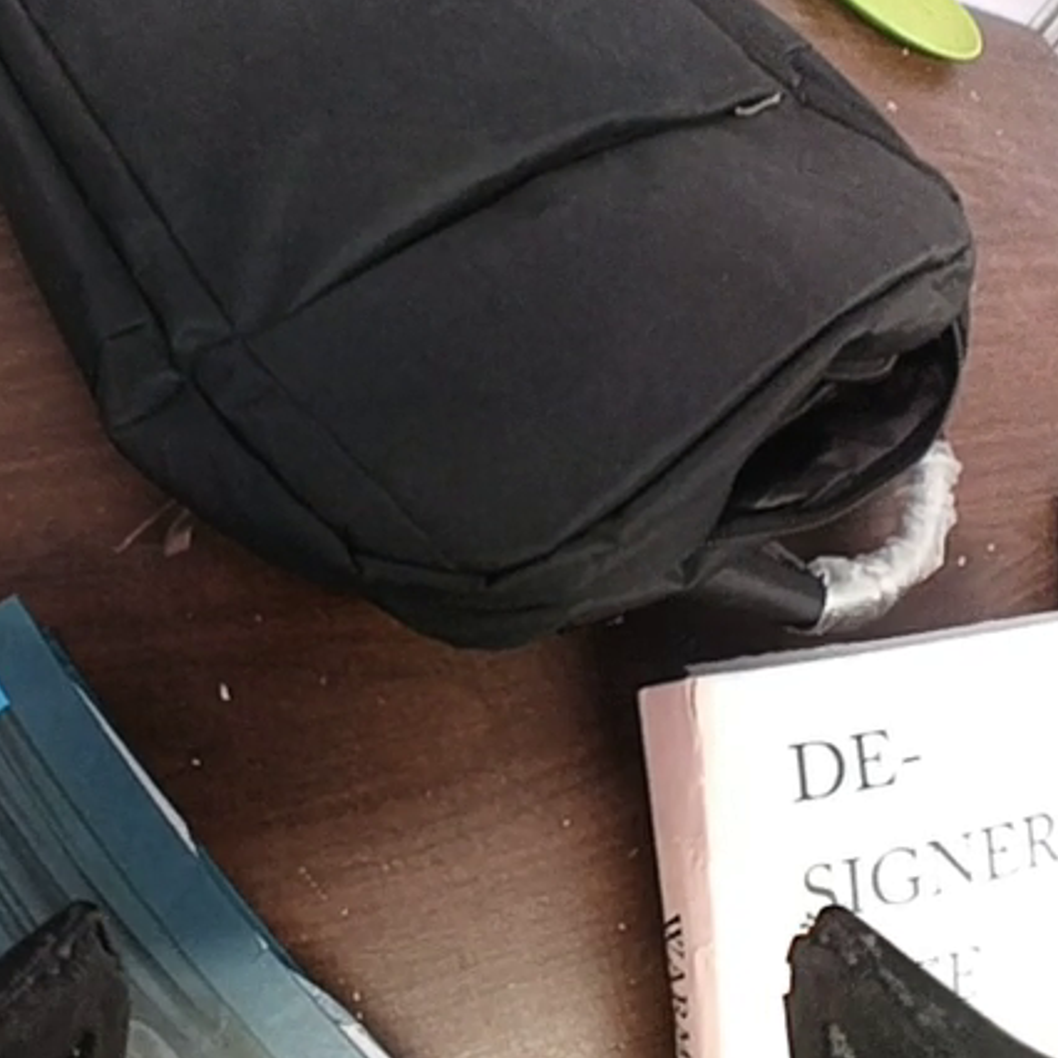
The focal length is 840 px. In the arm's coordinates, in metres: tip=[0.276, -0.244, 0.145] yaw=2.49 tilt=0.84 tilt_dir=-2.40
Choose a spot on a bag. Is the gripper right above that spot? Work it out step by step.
Bag: at (463, 247)
Spot straight below the gripper: (359, 909)
Gap right in the image ~ 0.014 m
Gap up in the image ~ 0.168 m
Image right, in the arm's axes = (cos(yaw), sin(yaw)) = (cos(2.49), sin(2.49)) = (-0.795, 0.606)
Image up, in the arm's axes = (-sin(yaw), cos(yaw)) = (-0.606, -0.795)
Move = gap right * image right + gap up * image up = 0.014 * (-0.795, 0.606) + 0.168 * (-0.606, -0.795) = (-0.113, -0.125) m
Target = tip + move = (0.276, -0.244) + (-0.113, -0.125) = (0.163, -0.369) m
Distance to move = sqrt((-0.113)**2 + (-0.125)**2) = 0.169 m
Lined up (within 0.02 m)? 0.169 >= 0.02, so no
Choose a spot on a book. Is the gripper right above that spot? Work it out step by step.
Book: at (964, 786)
Spot straight below the gripper: (359, 909)
Gap right in the image ~ 0.152 m
Gap up in the image ~ 0.024 m
Image right, in the arm's axes = (cos(yaw), sin(yaw)) = (cos(2.49), sin(2.49)) = (-0.795, 0.606)
Image up, in the arm's axes = (-sin(yaw), cos(yaw)) = (-0.606, -0.795)
Move = gap right * image right + gap up * image up = 0.152 * (-0.795, 0.606) + 0.024 * (-0.606, -0.795) = (-0.135, 0.073) m
Target = tip + move = (0.276, -0.244) + (-0.135, 0.073) = (0.141, -0.171) m
Distance to move = sqrt((-0.135)**2 + 0.073**2) = 0.153 m
Lined up (within 0.02 m)? 0.153 >= 0.02, so no
